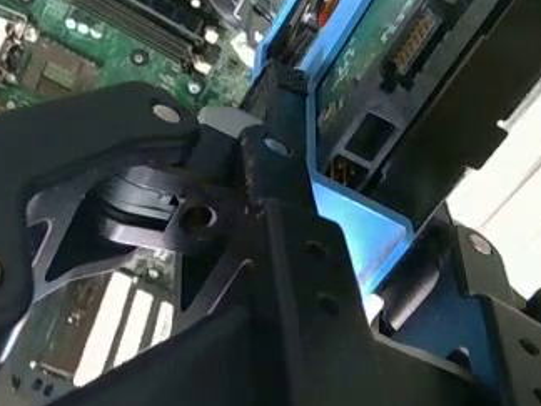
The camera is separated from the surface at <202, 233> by 112 mm.
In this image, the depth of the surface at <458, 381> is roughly 91 mm.
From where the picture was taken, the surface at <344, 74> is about 139 mm away.
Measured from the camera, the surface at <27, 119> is 93 mm away.
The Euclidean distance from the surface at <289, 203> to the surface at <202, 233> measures 16 mm.
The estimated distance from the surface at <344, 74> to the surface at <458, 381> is 71 mm.
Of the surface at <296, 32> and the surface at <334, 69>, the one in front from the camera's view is the surface at <334, 69>.
